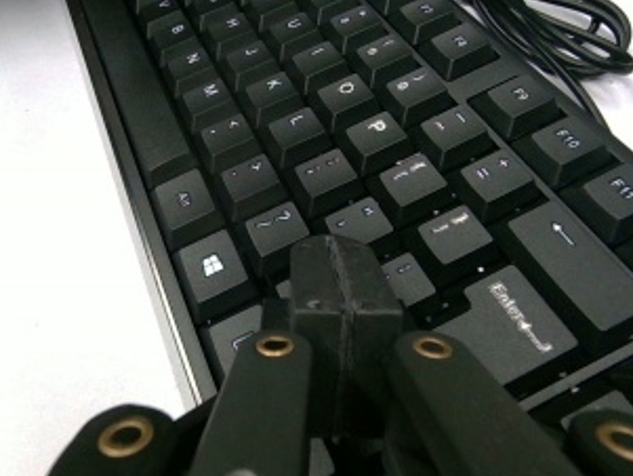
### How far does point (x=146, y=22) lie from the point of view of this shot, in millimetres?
around 173 millimetres

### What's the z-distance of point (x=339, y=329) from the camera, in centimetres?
around 7.0 centimetres

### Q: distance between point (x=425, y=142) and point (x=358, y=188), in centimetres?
around 2.4 centimetres

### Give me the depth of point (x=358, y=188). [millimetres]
around 127 millimetres

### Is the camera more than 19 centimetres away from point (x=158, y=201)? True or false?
false

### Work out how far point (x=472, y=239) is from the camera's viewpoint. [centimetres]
around 11.4 centimetres

